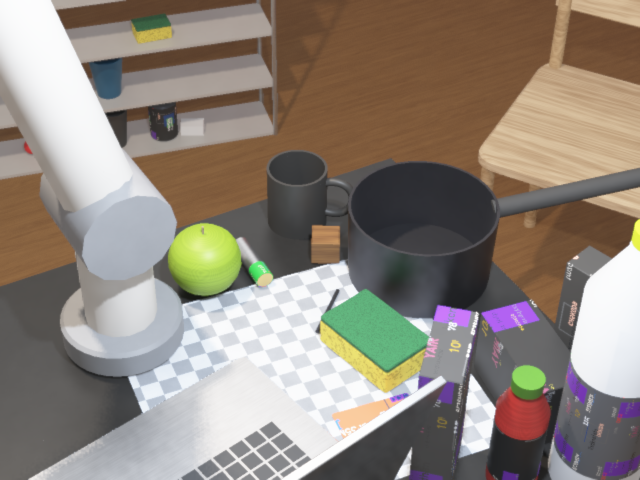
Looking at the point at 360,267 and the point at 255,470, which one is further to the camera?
the point at 360,267

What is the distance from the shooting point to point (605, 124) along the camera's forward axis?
247.7 cm

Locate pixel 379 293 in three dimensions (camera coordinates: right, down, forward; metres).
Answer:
(0.066, 0.060, 1.332)

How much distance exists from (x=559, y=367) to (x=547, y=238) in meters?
1.773

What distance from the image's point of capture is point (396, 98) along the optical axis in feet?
11.036

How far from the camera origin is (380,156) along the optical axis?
3.155 meters

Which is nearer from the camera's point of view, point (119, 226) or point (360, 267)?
point (119, 226)

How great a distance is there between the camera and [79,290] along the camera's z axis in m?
1.313

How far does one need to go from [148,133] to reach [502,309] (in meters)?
2.112

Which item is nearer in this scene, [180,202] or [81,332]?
[81,332]

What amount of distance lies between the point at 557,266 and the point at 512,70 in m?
0.857

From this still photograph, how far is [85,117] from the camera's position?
107.3 centimetres

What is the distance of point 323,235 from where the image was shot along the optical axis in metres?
1.392

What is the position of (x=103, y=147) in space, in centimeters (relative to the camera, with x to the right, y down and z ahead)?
(-20.1, -8.6, 110.6)

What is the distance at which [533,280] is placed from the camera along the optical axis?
279.2 centimetres

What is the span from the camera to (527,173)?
2353mm

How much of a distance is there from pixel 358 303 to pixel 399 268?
0.193 feet
